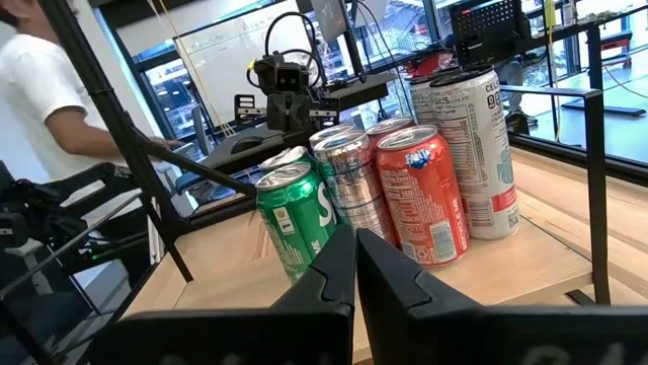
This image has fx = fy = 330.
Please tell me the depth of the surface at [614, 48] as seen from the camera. ~346 centimeters
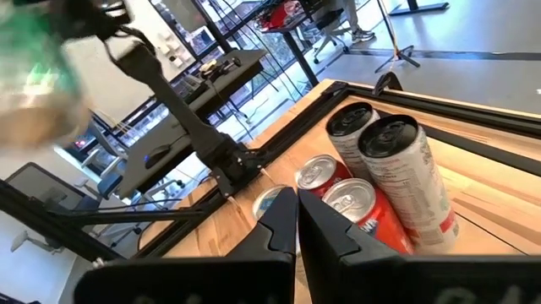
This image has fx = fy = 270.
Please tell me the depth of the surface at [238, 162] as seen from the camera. ~69 centimeters
